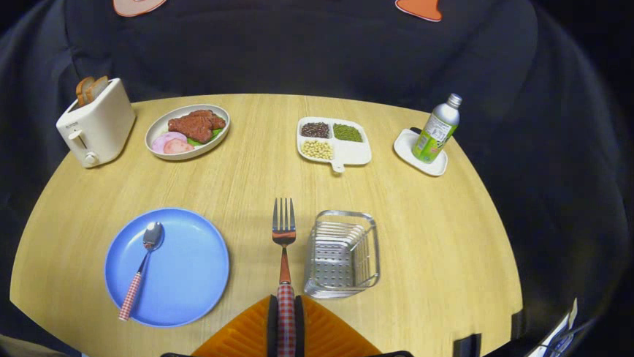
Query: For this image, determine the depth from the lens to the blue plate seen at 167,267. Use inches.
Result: Around 10.6in.
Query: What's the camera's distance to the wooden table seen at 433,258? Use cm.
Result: It's about 34.3cm away.
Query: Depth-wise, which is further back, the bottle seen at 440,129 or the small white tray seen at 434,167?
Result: I think the small white tray.
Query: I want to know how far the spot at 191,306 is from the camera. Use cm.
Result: Approximately 23.4cm.
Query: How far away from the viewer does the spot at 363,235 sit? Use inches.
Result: It's about 11.5in away.
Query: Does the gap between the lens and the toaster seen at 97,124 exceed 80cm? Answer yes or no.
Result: no
